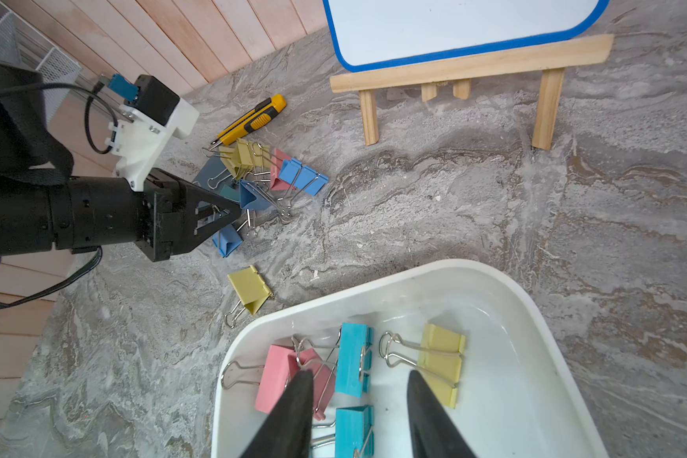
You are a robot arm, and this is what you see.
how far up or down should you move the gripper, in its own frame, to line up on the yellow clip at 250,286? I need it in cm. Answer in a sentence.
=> The up/down offset of the yellow clip at 250,286 from the tool axis, in the tool frame, is 11cm down.
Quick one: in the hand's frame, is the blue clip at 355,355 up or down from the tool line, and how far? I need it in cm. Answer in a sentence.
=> The up/down move of the end effector in its own frame that lines it up with the blue clip at 355,355 is 10cm down.
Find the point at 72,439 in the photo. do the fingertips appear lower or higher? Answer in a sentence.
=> The fingertips are higher in the photo.
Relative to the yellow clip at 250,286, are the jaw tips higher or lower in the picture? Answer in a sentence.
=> The jaw tips are lower in the picture.
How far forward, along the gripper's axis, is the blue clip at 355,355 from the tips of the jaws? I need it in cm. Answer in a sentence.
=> Moving straight along its axis, the tool tip reaches the level of the blue clip at 355,355 after 9cm.
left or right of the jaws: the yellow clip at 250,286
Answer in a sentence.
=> In the photo, the yellow clip at 250,286 is found to the left of the gripper.
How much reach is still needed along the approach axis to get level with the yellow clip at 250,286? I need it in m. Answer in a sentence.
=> The gripper's remaining advance to be level with the yellow clip at 250,286 is 0.19m.
